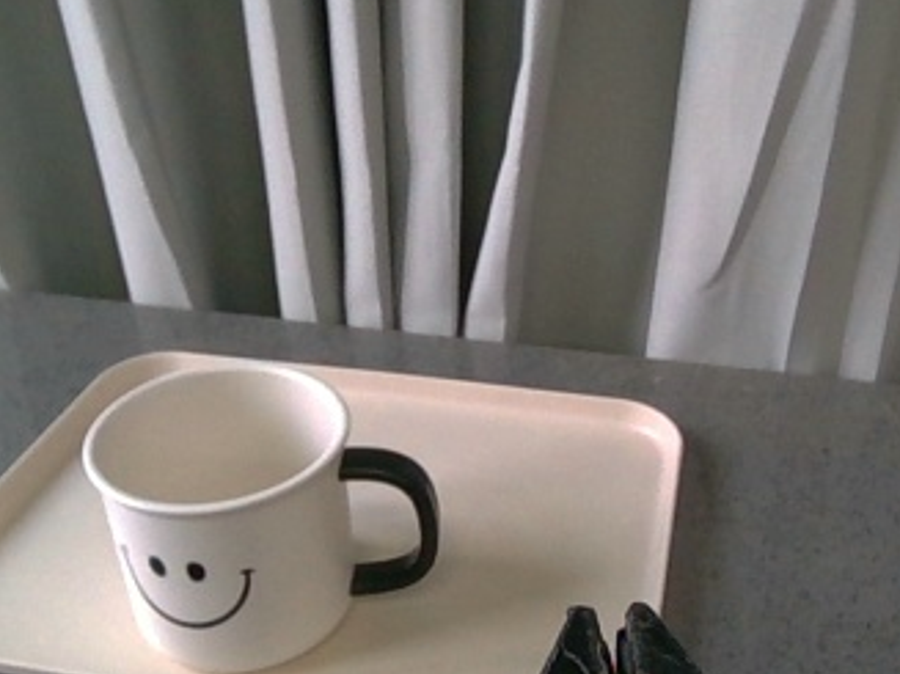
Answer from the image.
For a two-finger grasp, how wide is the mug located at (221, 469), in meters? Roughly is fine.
The physical width of the mug located at (221, 469) comes out to 0.11 meters.
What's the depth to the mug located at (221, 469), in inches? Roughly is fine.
Measured from the camera, the mug located at (221, 469) is 18 inches away.
